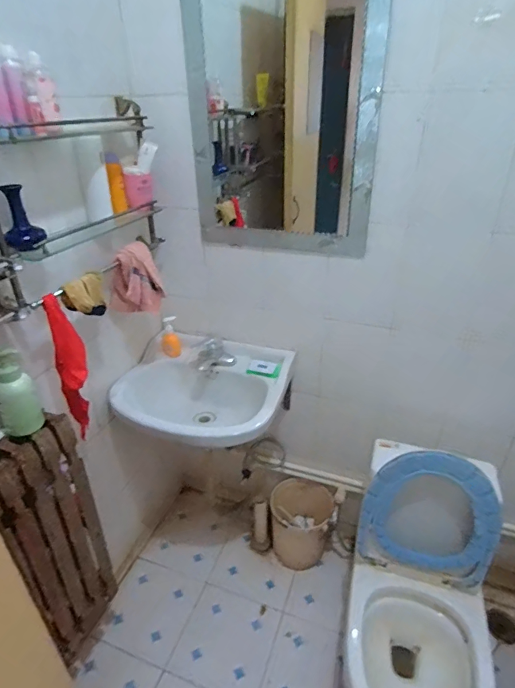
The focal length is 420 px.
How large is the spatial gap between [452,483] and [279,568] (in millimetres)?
887

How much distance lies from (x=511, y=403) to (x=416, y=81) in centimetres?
93.4

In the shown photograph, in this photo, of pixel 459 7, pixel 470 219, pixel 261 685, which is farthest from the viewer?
pixel 261 685

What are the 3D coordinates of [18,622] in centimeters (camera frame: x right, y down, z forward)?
(-40.6, 47.2, 71.9)

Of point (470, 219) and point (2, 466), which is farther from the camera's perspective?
point (470, 219)

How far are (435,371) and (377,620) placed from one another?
0.801 meters

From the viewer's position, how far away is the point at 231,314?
1472mm

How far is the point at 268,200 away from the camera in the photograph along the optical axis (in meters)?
2.199

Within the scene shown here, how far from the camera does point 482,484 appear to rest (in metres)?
1.019

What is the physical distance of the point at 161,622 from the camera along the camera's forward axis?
57.13 inches

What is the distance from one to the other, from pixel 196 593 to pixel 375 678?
2.132ft

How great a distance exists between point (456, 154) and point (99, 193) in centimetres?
89.6

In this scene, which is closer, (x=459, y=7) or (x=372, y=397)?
(x=459, y=7)

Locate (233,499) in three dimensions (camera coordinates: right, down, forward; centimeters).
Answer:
(-9.6, 62.8, 171.0)

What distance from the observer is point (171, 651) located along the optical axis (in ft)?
4.497

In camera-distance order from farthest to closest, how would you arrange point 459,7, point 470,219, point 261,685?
point 261,685, point 470,219, point 459,7

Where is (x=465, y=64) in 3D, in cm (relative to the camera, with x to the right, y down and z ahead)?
(44.3, -59.3, 90.0)

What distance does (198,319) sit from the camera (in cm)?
149.5

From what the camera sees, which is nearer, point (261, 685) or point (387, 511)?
point (387, 511)

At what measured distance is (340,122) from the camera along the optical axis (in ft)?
7.862

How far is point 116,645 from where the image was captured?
137.2 centimetres

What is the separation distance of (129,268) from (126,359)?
37.4 cm

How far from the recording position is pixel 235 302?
1441 mm
